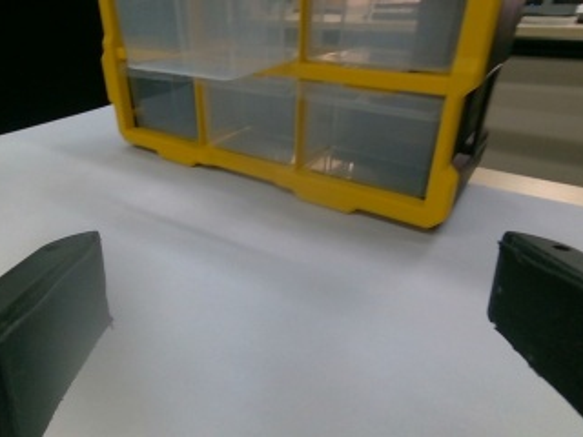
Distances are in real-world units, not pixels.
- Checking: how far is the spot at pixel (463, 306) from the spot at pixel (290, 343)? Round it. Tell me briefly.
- Around 4 in, point to point.
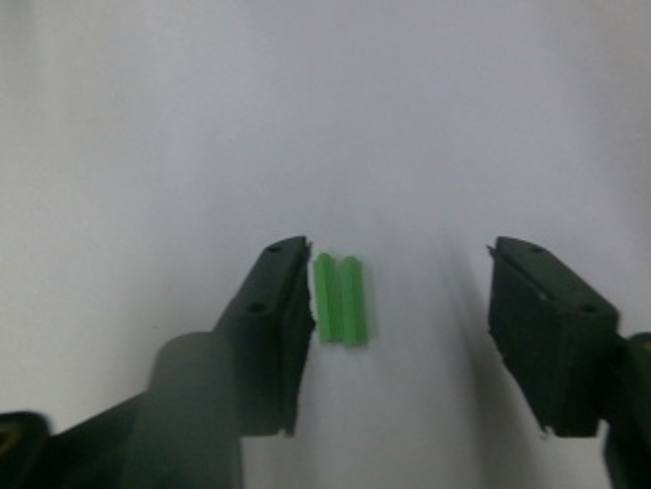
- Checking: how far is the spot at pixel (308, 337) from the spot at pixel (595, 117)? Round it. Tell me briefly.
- Around 4 in, point to point.
